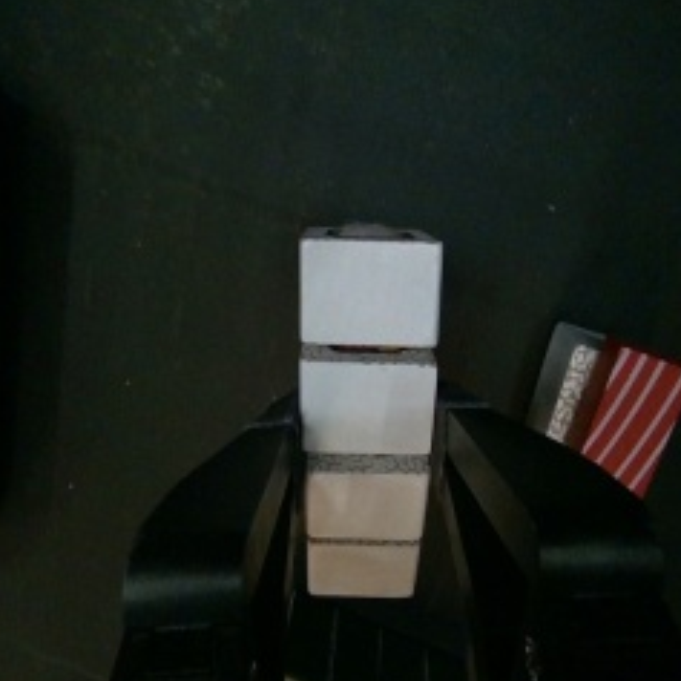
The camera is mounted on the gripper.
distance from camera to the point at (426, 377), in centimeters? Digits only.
11.6

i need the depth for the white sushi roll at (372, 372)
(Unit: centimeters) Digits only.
11.6

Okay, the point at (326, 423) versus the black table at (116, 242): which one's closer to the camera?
point at (326, 423)

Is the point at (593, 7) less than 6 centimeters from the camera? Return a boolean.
False

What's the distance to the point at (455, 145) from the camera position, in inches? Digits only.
6.3

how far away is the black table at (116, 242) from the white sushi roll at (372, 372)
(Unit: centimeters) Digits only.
12.6

